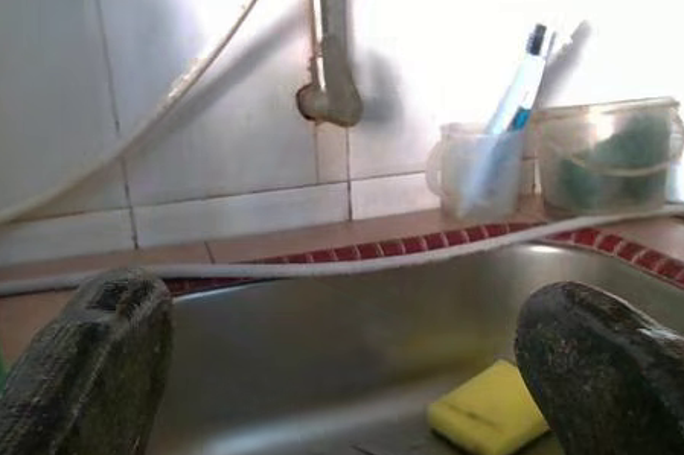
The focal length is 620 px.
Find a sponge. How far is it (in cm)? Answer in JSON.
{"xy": [489, 416], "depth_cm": 49.2}
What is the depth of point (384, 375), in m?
0.514
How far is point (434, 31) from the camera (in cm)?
52.8
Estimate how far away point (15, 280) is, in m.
0.438
